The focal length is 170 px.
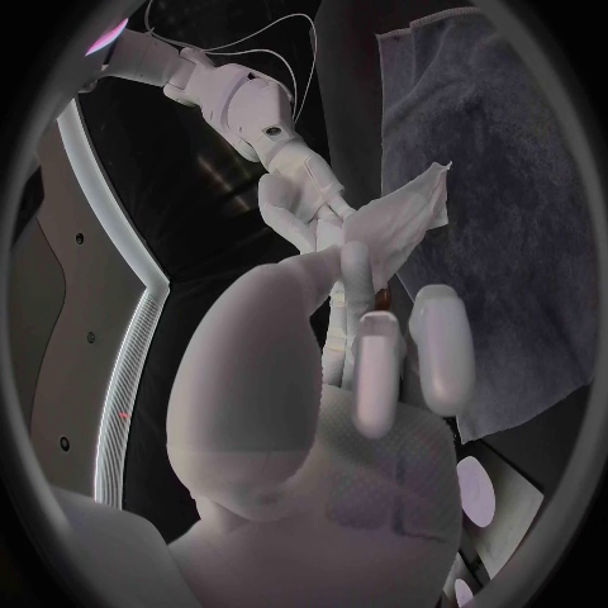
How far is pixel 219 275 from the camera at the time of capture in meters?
1.151

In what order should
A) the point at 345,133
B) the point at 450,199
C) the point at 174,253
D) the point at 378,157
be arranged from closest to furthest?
1. the point at 450,199
2. the point at 378,157
3. the point at 345,133
4. the point at 174,253

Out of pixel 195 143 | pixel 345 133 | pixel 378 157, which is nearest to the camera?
pixel 378 157

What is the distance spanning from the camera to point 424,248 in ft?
0.597

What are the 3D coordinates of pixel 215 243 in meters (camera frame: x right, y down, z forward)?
(-0.677, -0.371, 1.166)

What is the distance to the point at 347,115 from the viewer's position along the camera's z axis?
283 mm

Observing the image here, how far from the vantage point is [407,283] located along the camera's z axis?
242 mm

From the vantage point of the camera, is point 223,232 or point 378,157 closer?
point 378,157

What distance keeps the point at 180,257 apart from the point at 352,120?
1.470m

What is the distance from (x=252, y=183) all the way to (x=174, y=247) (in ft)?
2.619

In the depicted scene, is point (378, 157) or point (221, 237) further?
point (221, 237)

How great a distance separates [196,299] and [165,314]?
0.361 meters

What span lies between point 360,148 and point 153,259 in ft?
5.463

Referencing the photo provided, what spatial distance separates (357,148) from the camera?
0.297 m

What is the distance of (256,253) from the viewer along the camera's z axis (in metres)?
1.115

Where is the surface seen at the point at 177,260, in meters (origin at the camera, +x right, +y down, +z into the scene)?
(-1.084, -0.305, 1.206)

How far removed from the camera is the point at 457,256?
128mm

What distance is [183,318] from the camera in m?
1.025

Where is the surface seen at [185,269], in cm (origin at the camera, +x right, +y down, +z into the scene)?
(-104.7, -25.2, 127.5)

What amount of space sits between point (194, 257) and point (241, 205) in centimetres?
55.8

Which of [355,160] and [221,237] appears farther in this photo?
[221,237]

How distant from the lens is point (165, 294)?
122.4 cm

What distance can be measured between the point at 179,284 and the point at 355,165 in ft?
5.036
